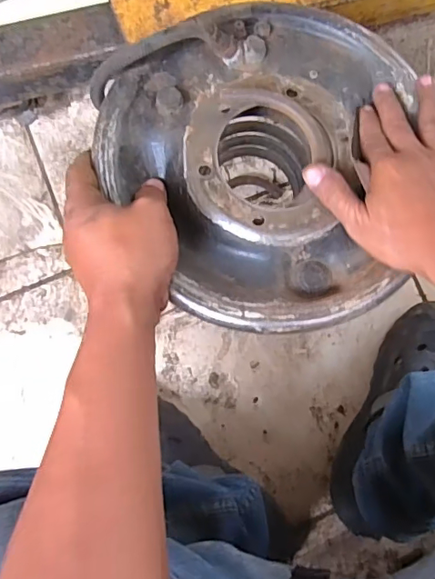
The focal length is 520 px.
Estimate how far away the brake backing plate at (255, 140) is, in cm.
39.5
